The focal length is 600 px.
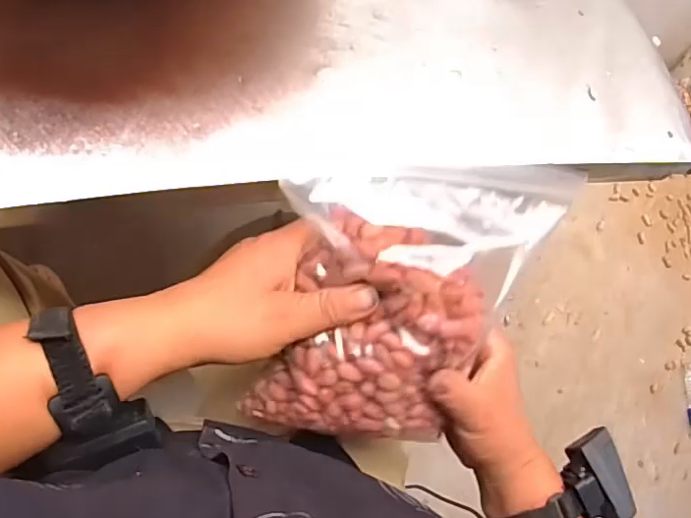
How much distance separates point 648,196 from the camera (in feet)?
5.562

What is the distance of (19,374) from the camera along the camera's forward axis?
255 millimetres

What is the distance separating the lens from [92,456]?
0.307 metres

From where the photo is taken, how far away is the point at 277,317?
315 mm

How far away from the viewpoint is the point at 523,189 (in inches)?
13.00

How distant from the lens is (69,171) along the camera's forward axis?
33.2 cm

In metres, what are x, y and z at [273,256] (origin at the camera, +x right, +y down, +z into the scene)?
(-0.039, -0.001, 0.326)

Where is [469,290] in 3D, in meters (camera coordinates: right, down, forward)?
(0.073, 0.018, 0.350)

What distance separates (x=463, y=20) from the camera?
0.476 metres

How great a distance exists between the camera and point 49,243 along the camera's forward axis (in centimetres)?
94.1

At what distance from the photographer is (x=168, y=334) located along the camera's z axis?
0.965ft

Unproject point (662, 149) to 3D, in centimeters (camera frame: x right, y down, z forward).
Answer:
(30.4, -10.1, 50.7)
